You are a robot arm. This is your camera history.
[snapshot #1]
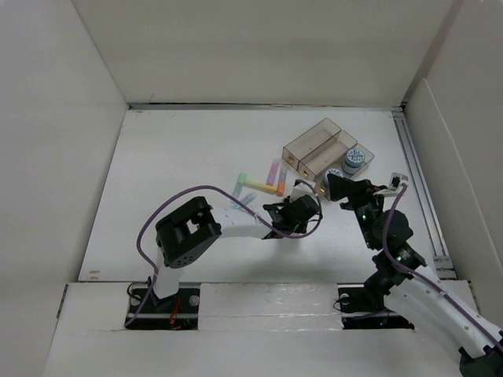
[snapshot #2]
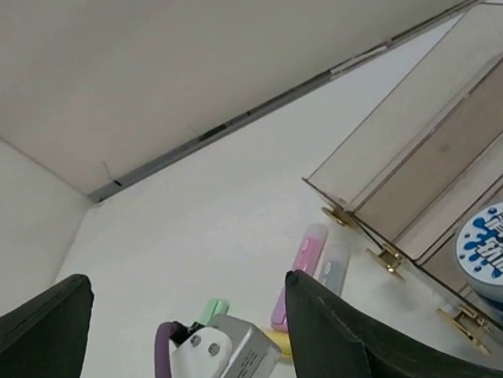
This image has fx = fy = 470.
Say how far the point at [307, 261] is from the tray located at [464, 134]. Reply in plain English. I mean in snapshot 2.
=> A straight line from the point at [307, 261] to the tray located at [464, 134] would be 17.7 centimetres long.
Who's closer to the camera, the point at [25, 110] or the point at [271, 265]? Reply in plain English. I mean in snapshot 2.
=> Between the point at [25, 110] and the point at [271, 265], the one more in the foreground is the point at [271, 265].
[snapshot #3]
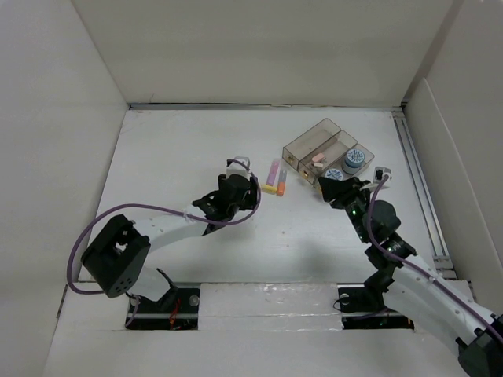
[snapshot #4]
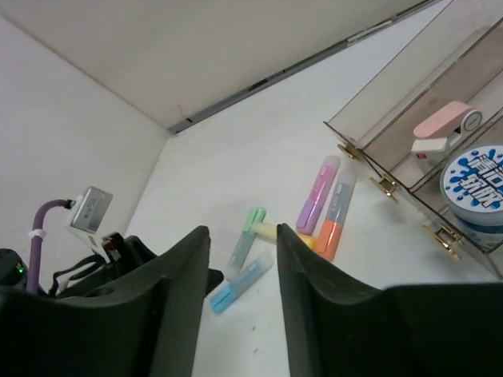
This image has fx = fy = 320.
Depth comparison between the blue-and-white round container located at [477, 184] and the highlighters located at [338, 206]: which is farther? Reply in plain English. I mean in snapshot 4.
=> Of the blue-and-white round container located at [477, 184] and the highlighters located at [338, 206], the one with the larger depth is the highlighters.
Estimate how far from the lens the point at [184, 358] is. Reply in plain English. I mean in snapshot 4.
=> The range from the camera to the point at [184, 358] is 9.5 centimetres.
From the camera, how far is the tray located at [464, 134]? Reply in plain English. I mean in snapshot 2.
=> The camera is separated from the tray located at [464, 134] by 41.0 centimetres.
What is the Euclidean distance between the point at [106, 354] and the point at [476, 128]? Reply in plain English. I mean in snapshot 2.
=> The point at [106, 354] and the point at [476, 128] are 51.7 centimetres apart.
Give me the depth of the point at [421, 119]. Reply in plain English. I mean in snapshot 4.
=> Judging by eye, the point at [421, 119] is 34.5 centimetres from the camera.
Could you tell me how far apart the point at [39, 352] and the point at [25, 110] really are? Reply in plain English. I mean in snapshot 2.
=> As the crow flies, the point at [39, 352] to the point at [25, 110] is 87.3 centimetres.
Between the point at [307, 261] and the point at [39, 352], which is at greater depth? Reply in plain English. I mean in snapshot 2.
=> Comparing the point at [39, 352] and the point at [307, 261], the more distant object is the point at [307, 261].
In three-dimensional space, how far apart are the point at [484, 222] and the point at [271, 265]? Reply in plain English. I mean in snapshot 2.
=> As the crow flies, the point at [484, 222] to the point at [271, 265] is 25.0 centimetres.
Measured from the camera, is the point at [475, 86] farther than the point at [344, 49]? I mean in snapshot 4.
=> no
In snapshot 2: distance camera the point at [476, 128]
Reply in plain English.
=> The distance between the lens and the point at [476, 128] is 41.2 centimetres.
